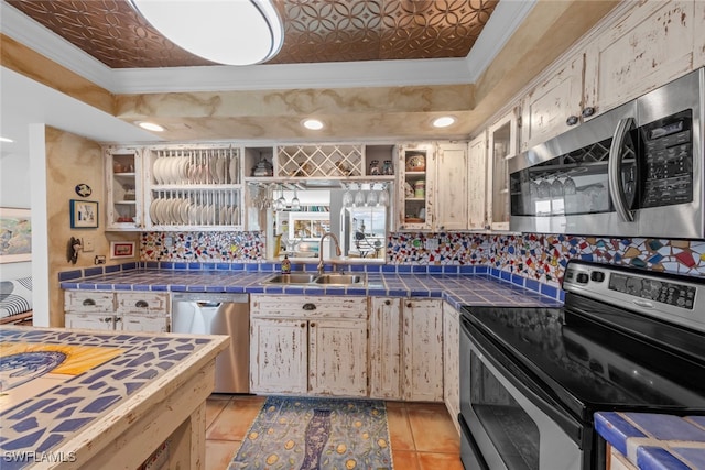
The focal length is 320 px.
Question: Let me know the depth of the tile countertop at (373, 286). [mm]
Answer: 1928 millimeters or so.

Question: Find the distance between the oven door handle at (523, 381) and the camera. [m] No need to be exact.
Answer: Depth: 1.00 meters.

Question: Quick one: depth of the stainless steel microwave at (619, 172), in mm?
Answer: Roughly 955 millimeters.

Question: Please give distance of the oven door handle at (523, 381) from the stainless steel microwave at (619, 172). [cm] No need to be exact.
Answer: Looks like 69 centimeters.

